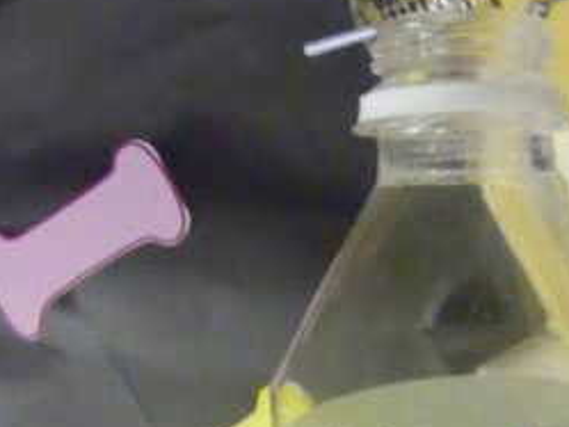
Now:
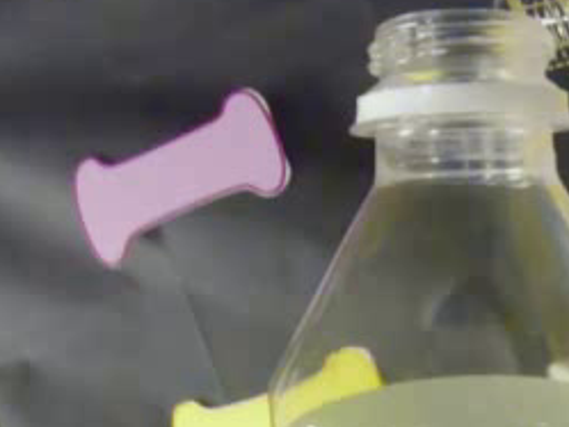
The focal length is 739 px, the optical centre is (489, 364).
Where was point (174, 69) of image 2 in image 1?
[62, 131]
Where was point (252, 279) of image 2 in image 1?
[172, 332]
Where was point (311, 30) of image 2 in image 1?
[192, 71]
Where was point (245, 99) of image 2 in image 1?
[135, 150]
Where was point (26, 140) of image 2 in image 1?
out of view
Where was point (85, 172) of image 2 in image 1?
out of view
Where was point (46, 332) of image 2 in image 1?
out of view
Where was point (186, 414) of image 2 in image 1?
out of view
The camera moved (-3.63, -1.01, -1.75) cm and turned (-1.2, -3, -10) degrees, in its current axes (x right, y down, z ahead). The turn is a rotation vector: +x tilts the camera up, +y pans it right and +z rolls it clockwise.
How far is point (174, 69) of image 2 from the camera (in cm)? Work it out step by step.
In image 1: (62, 131)
Lens distortion: too large to triangulate
Estimated depth ≈ 80.4 cm
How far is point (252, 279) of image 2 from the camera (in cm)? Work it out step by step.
In image 1: (172, 332)
Lens distortion: too large to triangulate
Estimated depth ≈ 82.4 cm
